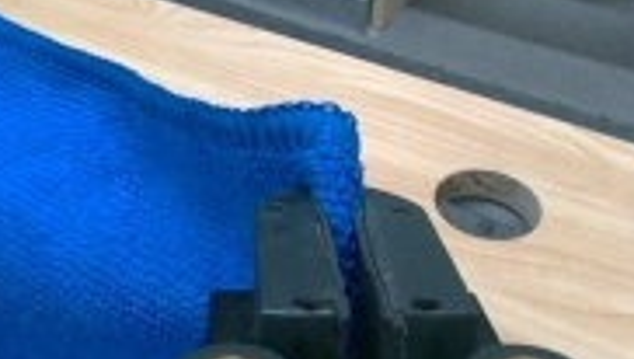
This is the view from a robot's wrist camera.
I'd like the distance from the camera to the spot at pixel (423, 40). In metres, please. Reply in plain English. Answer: In this image, the depth of the spot at pixel (423, 40) is roughly 1.627 metres.
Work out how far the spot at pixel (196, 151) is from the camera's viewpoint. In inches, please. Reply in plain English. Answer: Looking through the camera, the spot at pixel (196, 151) is about 5.2 inches away.
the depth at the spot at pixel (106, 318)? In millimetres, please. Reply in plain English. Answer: In camera coordinates, the spot at pixel (106, 318) has a depth of 132 millimetres.
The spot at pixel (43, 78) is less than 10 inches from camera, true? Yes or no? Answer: Yes.
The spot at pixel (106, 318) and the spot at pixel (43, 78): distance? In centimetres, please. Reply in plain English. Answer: As the crow flies, the spot at pixel (106, 318) to the spot at pixel (43, 78) is 6.0 centimetres.
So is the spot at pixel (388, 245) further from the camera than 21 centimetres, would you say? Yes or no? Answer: No.
